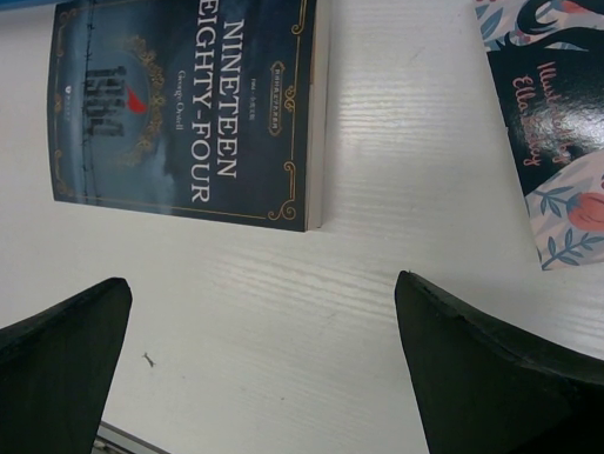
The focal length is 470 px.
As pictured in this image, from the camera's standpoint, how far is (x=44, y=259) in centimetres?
38.7

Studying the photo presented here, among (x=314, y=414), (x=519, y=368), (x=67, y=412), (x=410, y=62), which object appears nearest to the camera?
(x=519, y=368)

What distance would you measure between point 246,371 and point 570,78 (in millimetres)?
244

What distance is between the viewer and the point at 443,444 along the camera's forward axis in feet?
0.359

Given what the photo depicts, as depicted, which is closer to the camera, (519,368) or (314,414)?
(519,368)

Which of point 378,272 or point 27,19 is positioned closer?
point 378,272

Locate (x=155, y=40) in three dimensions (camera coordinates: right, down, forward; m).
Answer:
(-0.092, -0.117, 0.284)

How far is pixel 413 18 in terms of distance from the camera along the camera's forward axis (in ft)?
0.774

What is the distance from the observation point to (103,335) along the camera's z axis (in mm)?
124

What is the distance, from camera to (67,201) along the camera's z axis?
1.092 ft

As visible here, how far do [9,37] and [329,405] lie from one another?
0.385 meters

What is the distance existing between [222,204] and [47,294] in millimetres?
221

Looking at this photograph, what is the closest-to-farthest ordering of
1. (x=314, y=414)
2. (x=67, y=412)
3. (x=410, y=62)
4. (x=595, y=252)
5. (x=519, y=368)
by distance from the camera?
(x=519, y=368) < (x=67, y=412) < (x=595, y=252) < (x=410, y=62) < (x=314, y=414)

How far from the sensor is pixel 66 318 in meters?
0.102

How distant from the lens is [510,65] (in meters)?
0.205

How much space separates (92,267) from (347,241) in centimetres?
21.7

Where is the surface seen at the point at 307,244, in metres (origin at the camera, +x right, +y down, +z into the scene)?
(0.003, 0.010, 0.277)

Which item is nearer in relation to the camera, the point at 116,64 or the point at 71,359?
the point at 71,359

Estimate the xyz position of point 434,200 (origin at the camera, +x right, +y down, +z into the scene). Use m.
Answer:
(0.068, -0.014, 0.242)

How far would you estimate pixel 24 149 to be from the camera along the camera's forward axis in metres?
0.381

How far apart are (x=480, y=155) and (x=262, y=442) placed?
226 mm

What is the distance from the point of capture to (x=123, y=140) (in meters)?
0.301

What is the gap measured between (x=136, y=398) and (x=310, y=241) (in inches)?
7.98
